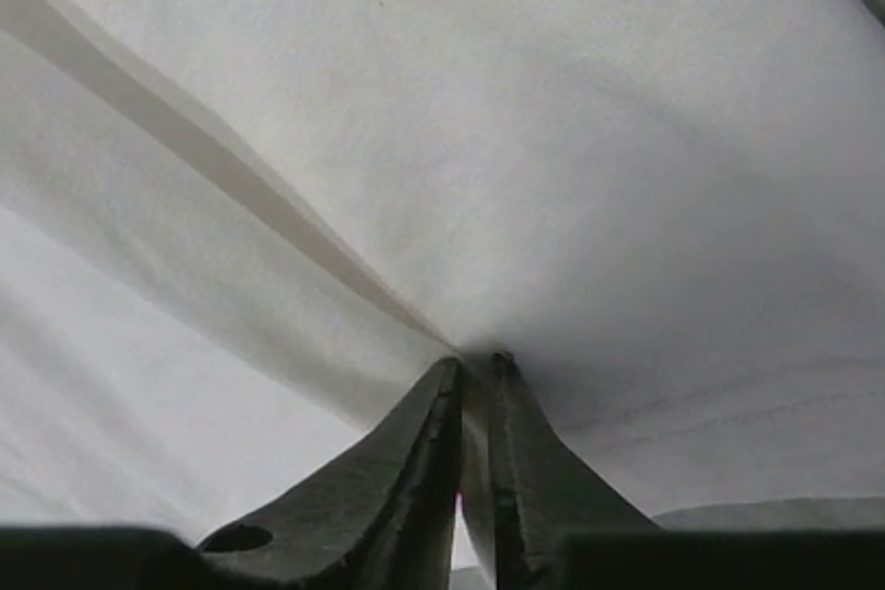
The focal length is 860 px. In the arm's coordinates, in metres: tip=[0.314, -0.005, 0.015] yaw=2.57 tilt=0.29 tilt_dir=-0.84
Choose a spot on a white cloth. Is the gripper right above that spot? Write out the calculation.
White cloth: at (237, 87)
Going straight down, the gripper lands at: (479, 363)
Error right in the picture ~ -0.037 m
Error up in the picture ~ 0.049 m
Picture right, in the arm's axes = (cos(yaw), sin(yaw)) = (cos(2.57), sin(2.57)) = (-0.841, 0.541)
Picture up, in the arm's axes = (-sin(yaw), cos(yaw)) = (-0.541, -0.841)
Move = error right * picture right + error up * picture up = -0.037 * (-0.841, 0.541) + 0.049 * (-0.541, -0.841) = (0.005, -0.061) m
New position = tip + move = (0.314, -0.005) + (0.005, -0.061) = (0.319, -0.066) m
Distance to move = sqrt(0.005**2 + (-0.061)**2) = 0.061 m
Lined up (within 0.02 m)? 0.061 >= 0.02, so no
